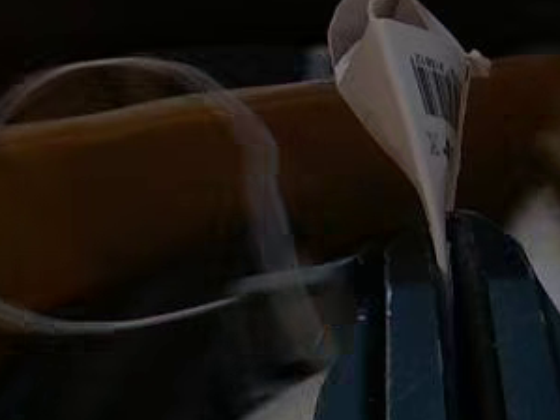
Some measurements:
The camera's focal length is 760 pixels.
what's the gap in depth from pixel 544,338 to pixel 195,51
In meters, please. 0.392
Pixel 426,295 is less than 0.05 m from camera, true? no
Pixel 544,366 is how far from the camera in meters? 0.074
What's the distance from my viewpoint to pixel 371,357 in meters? 0.081
